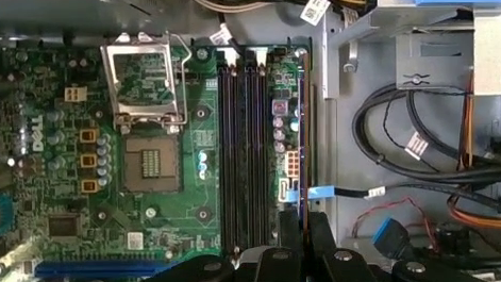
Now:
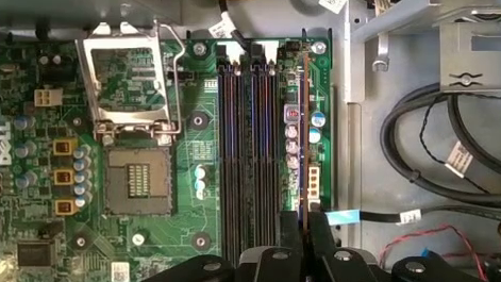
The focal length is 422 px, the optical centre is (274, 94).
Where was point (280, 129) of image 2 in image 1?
[269, 120]
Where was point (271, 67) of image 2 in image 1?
[262, 69]
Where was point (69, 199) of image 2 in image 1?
[93, 179]
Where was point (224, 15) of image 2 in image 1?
[223, 26]
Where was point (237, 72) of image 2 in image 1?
[234, 73]
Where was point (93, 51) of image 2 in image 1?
[114, 56]
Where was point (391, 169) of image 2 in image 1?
[361, 153]
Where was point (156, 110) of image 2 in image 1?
[166, 104]
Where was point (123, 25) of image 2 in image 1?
[141, 34]
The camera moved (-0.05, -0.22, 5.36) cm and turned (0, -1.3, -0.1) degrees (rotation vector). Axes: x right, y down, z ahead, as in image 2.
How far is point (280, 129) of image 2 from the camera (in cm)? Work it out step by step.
Match in image 1: (269, 120)
Lens distortion: small
Without the rotation = (269, 120) rotated by (0, 1.3, 0.1) degrees = (279, 120)
Parallax in y = 120 - 129 = -9 px, too small to triangulate
Depth: about 25.2 cm
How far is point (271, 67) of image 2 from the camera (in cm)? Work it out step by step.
Match in image 1: (262, 69)
Lens distortion: small
Without the rotation = (262, 69) rotated by (0, 1.3, 0.1) degrees = (272, 69)
Parallax in y = 69 - 67 = 2 px, too small to triangulate
Depth: about 24.7 cm
